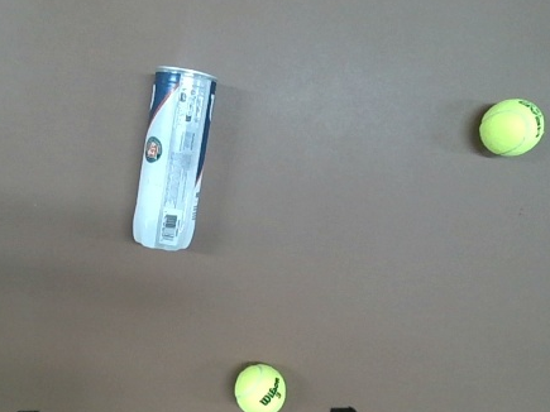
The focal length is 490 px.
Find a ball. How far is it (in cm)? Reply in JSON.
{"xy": [512, 125], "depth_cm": 56.4}
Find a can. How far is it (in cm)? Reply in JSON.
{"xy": [183, 94], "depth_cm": 54.8}
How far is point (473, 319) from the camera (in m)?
0.666
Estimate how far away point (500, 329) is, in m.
0.668
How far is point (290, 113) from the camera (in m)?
0.619
